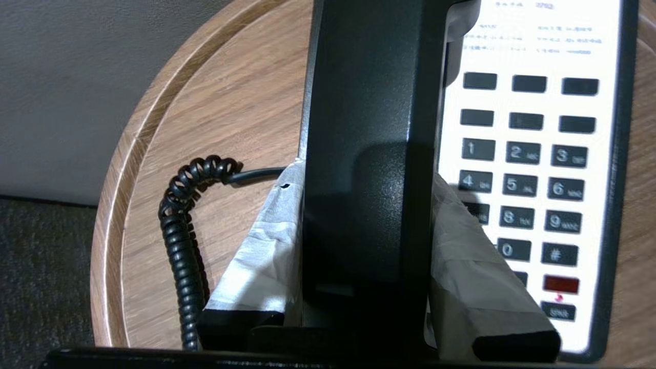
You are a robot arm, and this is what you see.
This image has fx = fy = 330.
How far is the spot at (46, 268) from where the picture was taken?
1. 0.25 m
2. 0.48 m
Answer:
2.
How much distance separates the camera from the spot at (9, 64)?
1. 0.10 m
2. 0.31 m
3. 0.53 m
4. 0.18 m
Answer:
2.
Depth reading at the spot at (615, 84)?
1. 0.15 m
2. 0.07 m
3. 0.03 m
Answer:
1.
